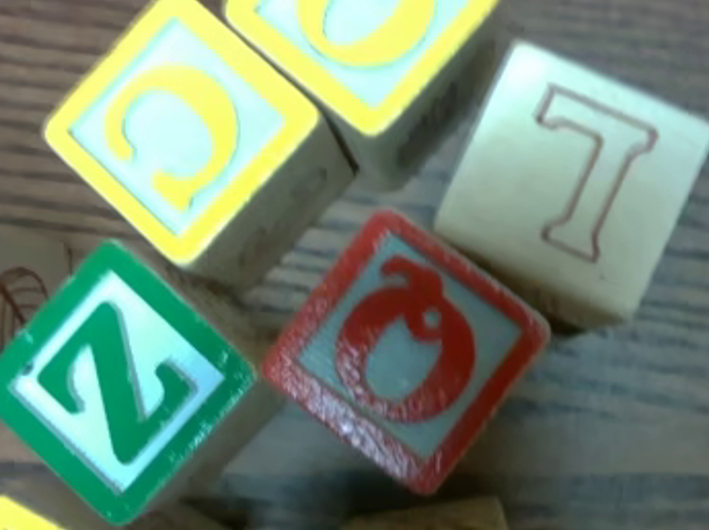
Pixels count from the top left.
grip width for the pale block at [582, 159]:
2.9 cm
